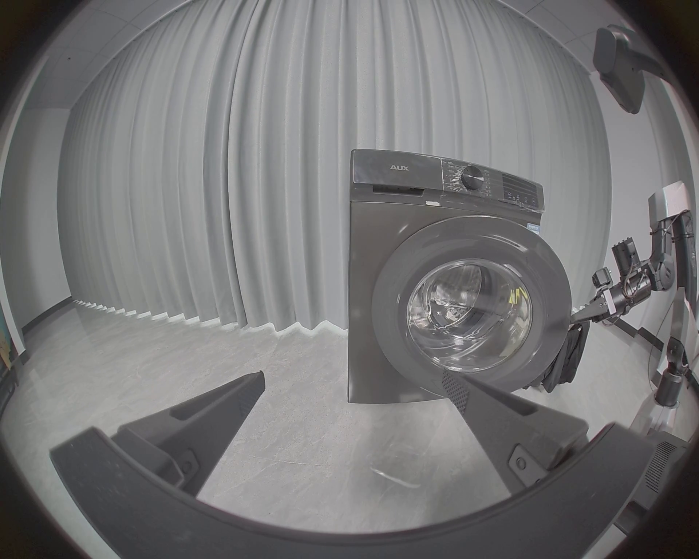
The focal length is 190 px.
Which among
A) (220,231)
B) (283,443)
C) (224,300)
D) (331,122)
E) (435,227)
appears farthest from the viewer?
(224,300)

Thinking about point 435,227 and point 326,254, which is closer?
point 435,227

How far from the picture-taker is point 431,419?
581mm

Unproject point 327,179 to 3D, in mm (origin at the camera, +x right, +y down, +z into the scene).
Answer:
(-107, -500, 883)

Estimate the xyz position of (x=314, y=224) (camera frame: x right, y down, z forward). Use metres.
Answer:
(-0.184, -0.287, 0.963)

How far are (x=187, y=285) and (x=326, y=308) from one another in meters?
0.964

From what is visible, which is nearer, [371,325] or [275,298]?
[371,325]

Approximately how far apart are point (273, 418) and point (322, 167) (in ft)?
3.697

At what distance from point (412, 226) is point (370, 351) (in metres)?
0.379

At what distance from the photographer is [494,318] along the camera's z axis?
522 mm

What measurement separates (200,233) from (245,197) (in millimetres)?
368

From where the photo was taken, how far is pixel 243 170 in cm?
82.3

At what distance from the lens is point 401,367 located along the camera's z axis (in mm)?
553

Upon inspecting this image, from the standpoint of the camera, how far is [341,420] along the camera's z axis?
59.5 cm

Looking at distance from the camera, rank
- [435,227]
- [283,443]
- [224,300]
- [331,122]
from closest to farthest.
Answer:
[435,227] < [283,443] < [331,122] < [224,300]

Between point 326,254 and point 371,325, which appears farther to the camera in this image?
point 326,254

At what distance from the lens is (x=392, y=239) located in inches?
17.63

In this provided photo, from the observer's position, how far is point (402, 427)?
56.3 cm

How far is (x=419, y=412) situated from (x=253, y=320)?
1.022m

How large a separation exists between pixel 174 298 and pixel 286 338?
3.026ft

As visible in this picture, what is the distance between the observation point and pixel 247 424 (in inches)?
21.17

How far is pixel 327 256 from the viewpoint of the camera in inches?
39.59

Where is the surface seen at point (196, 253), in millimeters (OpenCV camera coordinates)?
(-934, -159, 962)
